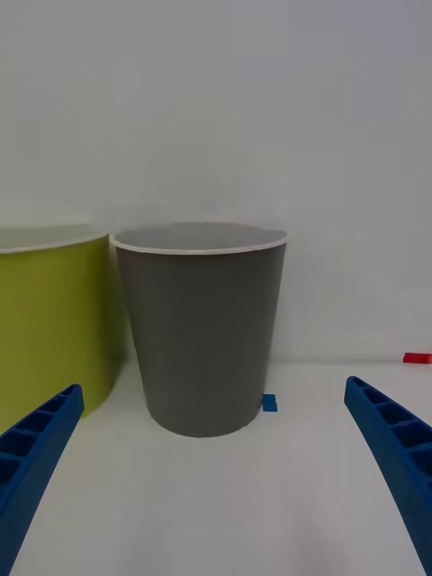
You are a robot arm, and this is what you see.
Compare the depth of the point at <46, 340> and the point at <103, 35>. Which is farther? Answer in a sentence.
It's the point at <103, 35>.

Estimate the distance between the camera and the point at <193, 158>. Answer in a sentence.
I'd estimate 48.8 centimeters.

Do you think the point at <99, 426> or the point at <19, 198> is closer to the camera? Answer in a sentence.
That's the point at <99, 426>.

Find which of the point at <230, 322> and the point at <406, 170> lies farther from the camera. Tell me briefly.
the point at <406, 170>

